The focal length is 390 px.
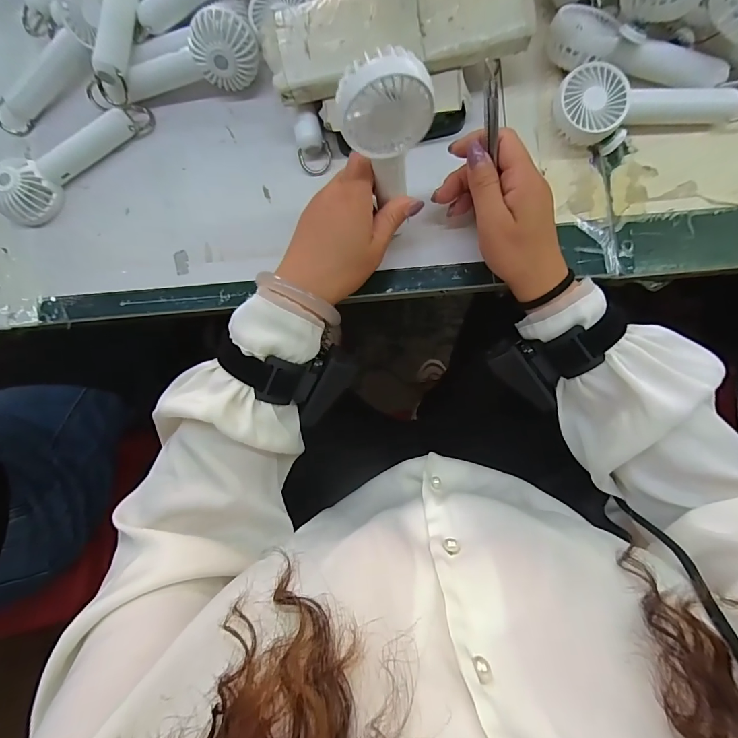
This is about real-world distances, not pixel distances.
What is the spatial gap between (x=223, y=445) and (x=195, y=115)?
0.33m

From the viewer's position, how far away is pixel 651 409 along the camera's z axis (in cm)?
26.4

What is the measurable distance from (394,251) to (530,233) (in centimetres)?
12.0

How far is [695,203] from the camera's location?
0.33 m

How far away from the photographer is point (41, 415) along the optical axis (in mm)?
549

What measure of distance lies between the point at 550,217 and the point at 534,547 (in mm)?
230

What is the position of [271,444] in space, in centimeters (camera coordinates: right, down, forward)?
(-7.3, 5.7, 29.4)

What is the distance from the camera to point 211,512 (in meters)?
0.27

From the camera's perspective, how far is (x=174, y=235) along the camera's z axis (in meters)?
0.38

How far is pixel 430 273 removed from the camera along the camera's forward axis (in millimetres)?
349

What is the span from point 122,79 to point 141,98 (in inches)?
0.74

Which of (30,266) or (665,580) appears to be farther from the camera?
(30,266)

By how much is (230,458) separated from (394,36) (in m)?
0.36

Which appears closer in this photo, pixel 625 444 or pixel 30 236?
pixel 625 444

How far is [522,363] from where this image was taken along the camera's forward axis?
0.33 m

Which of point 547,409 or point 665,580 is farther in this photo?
point 547,409

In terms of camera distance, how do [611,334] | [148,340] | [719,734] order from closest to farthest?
1. [719,734]
2. [611,334]
3. [148,340]

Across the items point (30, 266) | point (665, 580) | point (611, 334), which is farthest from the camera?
point (30, 266)

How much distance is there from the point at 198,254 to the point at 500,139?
27.8cm

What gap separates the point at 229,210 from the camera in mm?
370

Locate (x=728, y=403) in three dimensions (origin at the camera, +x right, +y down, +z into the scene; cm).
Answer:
(51.5, 5.0, 55.2)

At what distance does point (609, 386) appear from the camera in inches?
11.58

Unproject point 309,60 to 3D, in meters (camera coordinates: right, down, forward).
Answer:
(-0.048, -0.251, 0.317)
